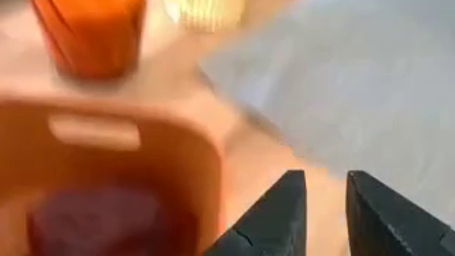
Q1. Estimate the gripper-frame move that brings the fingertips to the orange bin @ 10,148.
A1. left 16.3 cm, then down 5.0 cm, then forward 13.2 cm

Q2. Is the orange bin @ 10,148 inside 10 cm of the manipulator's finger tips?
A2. nope

